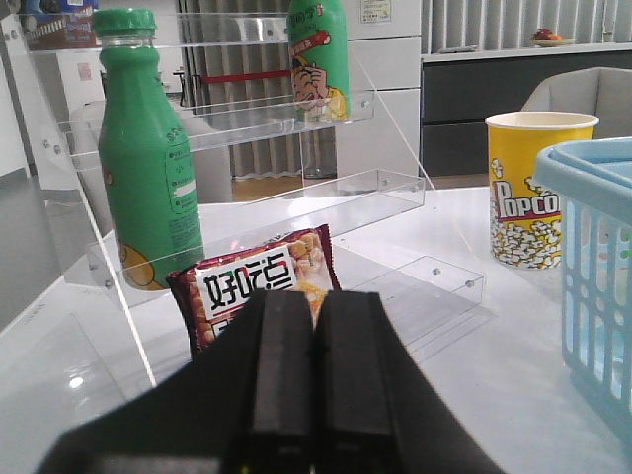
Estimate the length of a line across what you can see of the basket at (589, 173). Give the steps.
Physical span ≈ 19.8 cm
Edge pixels: (583, 141), (583, 393)
Apparent span = 393 - 141 = 252 px
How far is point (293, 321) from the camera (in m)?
0.10
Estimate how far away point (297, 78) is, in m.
0.54
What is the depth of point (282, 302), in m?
0.11
